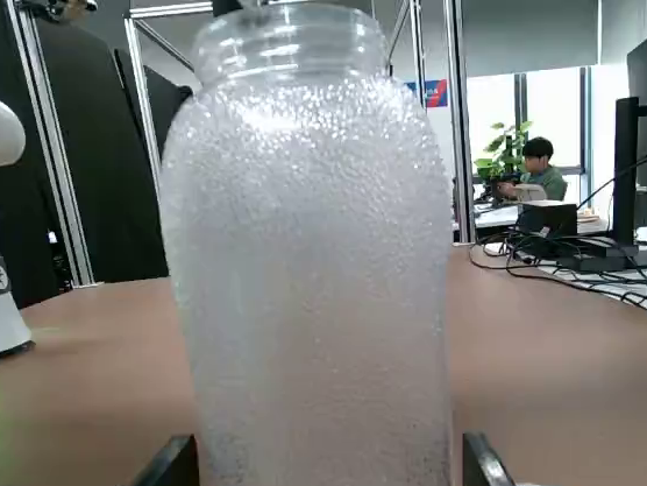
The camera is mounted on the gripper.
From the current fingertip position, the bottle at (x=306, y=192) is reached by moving 0.3 cm left, 8.1 cm up and 4.2 cm back.
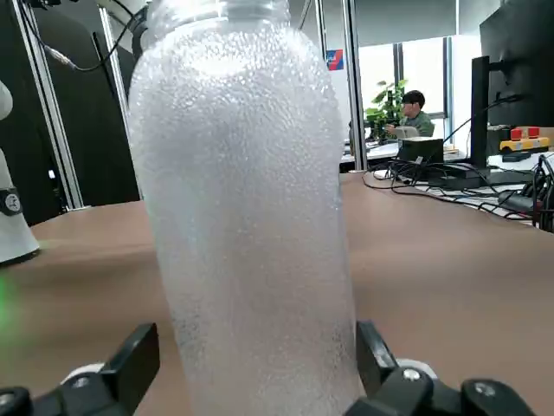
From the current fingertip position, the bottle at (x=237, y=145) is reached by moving 0.5 cm left, 8.1 cm up and 3.2 cm back.
